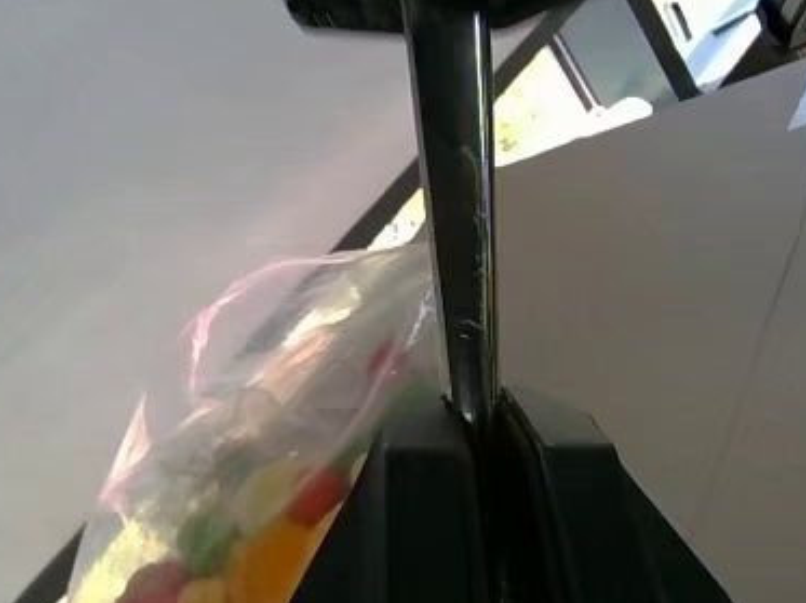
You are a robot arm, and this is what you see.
Work out how far the spoon near (450, 186) is from the camera's viewpoint.
Options: 15.2 cm | 8.3 cm | 28.1 cm | 51.6 cm
8.3 cm
What is the maximum extent of the spoon near (450, 186)?
Options: 6.6 cm | 4.0 cm
4.0 cm
